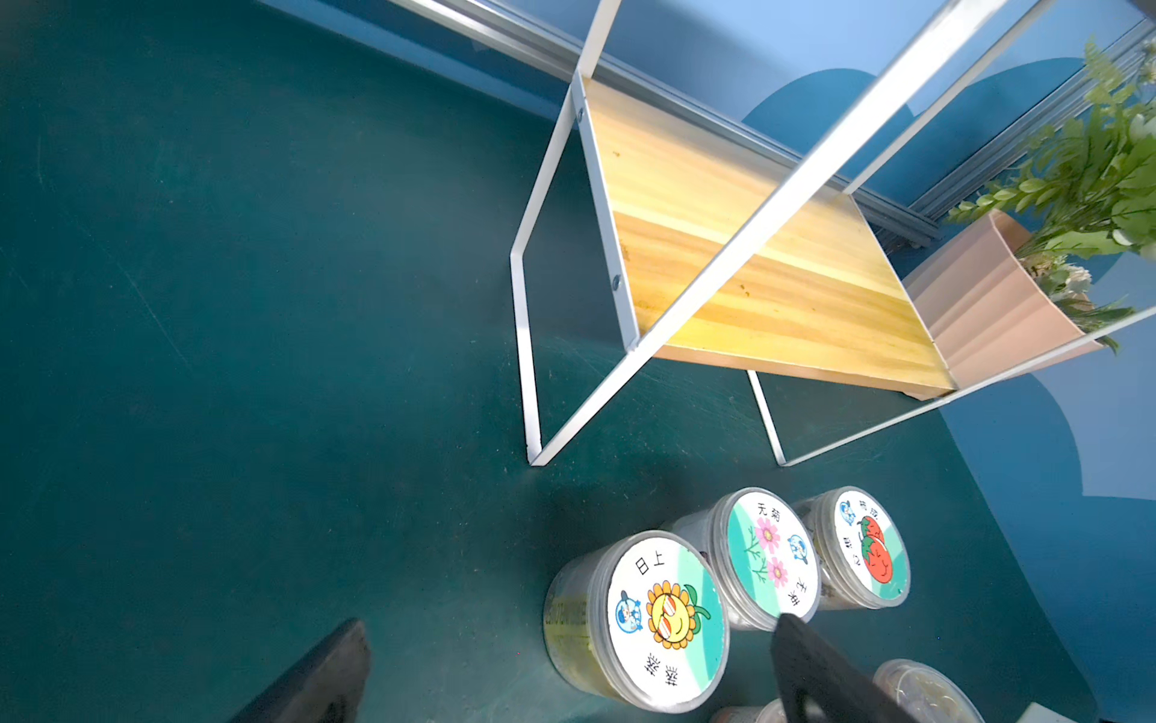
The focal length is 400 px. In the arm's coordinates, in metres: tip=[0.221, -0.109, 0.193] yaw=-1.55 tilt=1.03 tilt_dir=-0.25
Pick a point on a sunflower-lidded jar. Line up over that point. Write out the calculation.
Sunflower-lidded jar: pixel (636, 626)
Where the gripper would land: (448, 624)
Offset right in the image ≈ 0.079 m
Offset up in the image ≈ -0.002 m
Image right, in the arm's axes = (cos(yaw), sin(yaw)) = (cos(-1.55), sin(-1.55)) = (0.021, -1.000)
Image up, in the arm's axes = (-sin(yaw), cos(yaw)) = (1.000, 0.021)
Move = offset right × image right + offset up × image up = 0.079 × (0.021, -1.000) + (-0.002) × (1.000, 0.021) = (0.000, -0.079) m
Target = tip + move = (0.221, -0.109) + (0.000, -0.079) = (0.221, -0.188) m
Distance to move = √(0.000² + (-0.079)²) = 0.079 m
Lined up before the move (within 0.02 m)? 0.079 ≥ 0.02, so no
